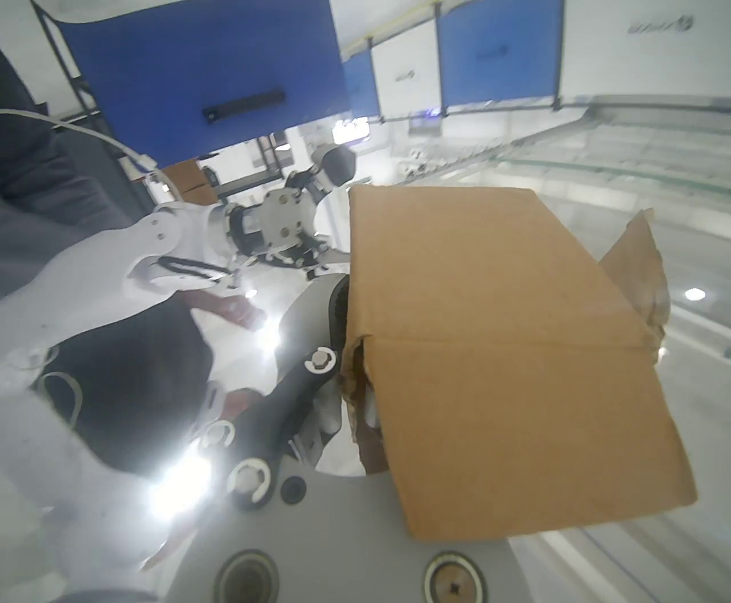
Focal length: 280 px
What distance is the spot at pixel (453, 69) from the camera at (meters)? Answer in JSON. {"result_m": 3.16}
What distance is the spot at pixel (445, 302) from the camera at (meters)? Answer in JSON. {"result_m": 0.08}
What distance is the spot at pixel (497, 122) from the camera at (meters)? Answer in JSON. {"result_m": 4.65}
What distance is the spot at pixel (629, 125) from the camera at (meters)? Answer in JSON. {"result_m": 3.67}
